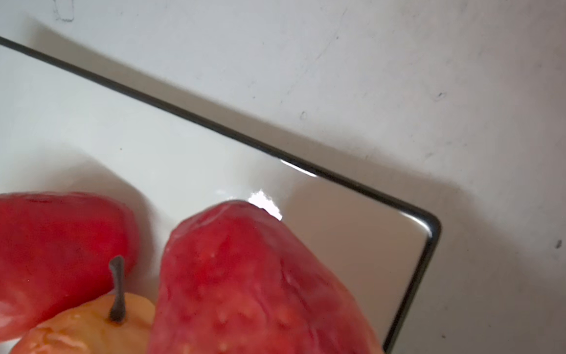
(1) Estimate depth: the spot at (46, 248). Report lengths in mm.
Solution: roughly 116 millimeters
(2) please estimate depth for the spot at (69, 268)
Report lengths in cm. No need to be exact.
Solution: roughly 12 centimeters
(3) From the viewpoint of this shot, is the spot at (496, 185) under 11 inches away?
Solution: yes
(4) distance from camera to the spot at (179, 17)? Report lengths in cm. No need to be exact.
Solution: roughly 16 centimeters
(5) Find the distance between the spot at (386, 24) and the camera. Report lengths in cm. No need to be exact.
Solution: roughly 14 centimeters
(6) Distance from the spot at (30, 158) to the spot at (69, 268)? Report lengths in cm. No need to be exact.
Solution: roughly 7 centimeters
